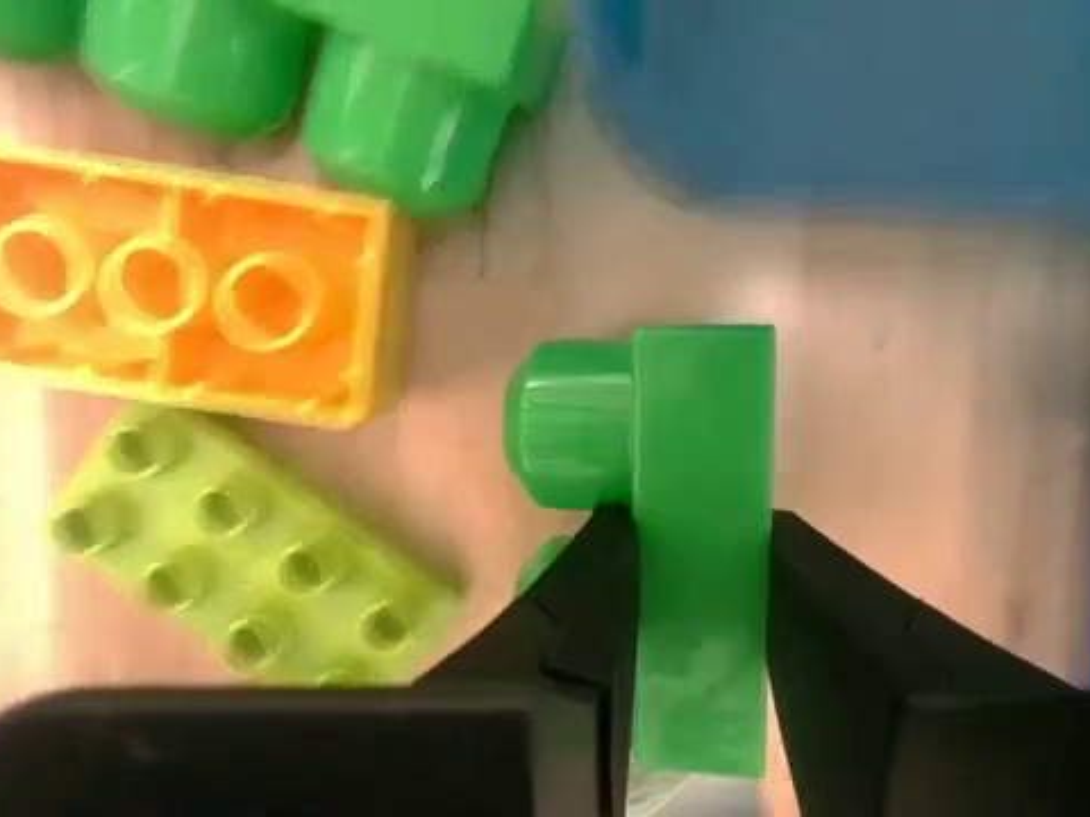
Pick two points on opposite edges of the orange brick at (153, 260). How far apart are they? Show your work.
Real span ≈ 3.2 cm
Edges: (132, 397), (168, 164)
Span in pixels = sqrt((168 - 132)^2 + (397 - 164)^2) = 236 px
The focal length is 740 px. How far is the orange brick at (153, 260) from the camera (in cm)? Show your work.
Distance = focal length * real span / span in pixels = 740 * 3.2 / 236 = 10.0 cm
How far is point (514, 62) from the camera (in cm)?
9.0
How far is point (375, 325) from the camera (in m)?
0.101
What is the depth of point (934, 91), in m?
0.120
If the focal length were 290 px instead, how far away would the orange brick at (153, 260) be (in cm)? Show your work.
Distance = focal length * real span / span in pixels = 290 * 3.2 / 236 = 3.9 cm
